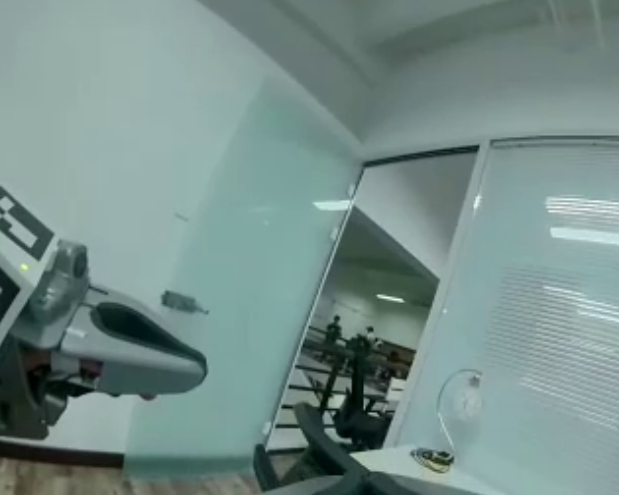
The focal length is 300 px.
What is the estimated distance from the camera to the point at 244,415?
172.0cm

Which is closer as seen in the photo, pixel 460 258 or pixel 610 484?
pixel 610 484

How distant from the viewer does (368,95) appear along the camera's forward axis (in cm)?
246.5

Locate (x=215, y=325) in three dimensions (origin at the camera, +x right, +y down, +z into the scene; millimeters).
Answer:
(-533, 412, 1608)

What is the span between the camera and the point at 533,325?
896 mm

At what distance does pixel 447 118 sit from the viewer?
171.4 centimetres

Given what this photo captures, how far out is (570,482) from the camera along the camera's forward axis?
1.739 ft

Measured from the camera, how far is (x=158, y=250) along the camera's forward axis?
1.430 metres

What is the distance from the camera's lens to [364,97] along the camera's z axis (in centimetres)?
243.8

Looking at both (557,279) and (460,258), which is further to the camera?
(460,258)

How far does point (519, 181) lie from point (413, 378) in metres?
1.058

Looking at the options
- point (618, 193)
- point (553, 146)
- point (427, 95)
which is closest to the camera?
point (618, 193)

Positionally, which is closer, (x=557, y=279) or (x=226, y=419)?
(x=557, y=279)

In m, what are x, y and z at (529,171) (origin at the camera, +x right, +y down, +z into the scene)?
(0.996, -0.408, 1.184)

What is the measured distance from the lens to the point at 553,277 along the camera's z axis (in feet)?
3.001

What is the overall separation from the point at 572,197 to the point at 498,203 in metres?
0.340

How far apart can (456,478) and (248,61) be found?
223.7 cm

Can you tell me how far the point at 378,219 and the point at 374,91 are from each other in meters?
1.135

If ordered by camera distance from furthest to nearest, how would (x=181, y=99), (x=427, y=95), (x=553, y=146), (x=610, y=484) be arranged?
(x=427, y=95), (x=181, y=99), (x=553, y=146), (x=610, y=484)

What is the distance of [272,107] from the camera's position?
5.737 feet

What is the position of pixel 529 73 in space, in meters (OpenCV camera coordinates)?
(1.177, -1.076, 1.378)

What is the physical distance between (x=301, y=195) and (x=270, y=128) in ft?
1.426

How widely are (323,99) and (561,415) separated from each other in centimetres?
237.5
